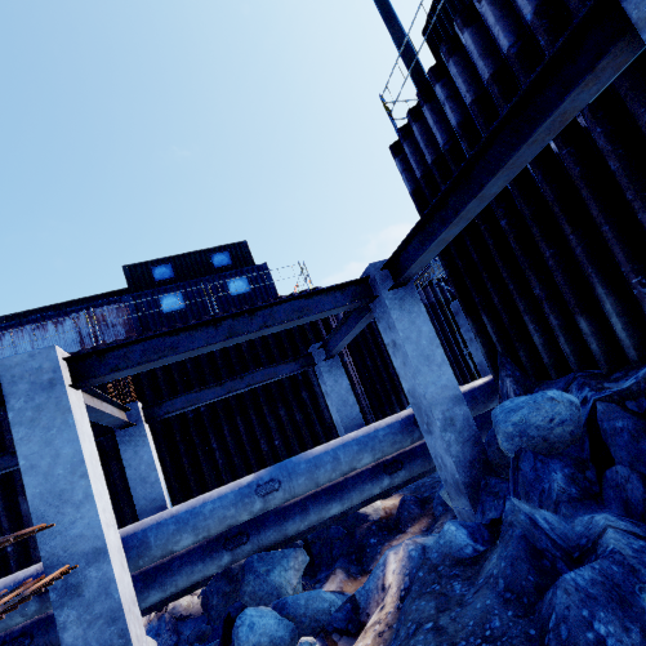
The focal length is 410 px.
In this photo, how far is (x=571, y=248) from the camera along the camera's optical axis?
586 centimetres

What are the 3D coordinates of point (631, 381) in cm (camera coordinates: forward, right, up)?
(454, 361, -68)

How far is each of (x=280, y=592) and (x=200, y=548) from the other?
1.57 meters

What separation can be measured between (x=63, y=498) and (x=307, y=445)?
1067 cm

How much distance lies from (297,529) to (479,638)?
508cm

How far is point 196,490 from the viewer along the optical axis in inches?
542

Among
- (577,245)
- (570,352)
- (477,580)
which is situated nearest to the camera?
(477,580)

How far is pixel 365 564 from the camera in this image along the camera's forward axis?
7913 mm

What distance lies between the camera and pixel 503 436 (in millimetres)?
5006

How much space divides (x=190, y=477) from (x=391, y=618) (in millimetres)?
10690

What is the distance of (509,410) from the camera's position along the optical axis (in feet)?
16.7

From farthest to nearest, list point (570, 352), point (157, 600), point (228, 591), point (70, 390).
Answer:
point (228, 591) > point (157, 600) > point (570, 352) > point (70, 390)

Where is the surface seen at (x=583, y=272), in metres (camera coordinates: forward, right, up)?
(5.85, 3.87, 0.74)

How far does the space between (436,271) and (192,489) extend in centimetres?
1412

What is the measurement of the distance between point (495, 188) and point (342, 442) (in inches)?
207

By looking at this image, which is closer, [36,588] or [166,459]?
[36,588]

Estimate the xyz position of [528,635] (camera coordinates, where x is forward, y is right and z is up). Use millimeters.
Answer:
(2800, 1480, -2248)

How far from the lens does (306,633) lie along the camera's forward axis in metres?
5.63

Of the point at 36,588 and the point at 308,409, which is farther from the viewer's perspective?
the point at 308,409

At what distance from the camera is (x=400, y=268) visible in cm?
629

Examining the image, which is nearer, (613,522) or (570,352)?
(613,522)

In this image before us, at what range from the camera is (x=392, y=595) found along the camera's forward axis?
4.97 m

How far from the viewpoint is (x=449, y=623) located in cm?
340
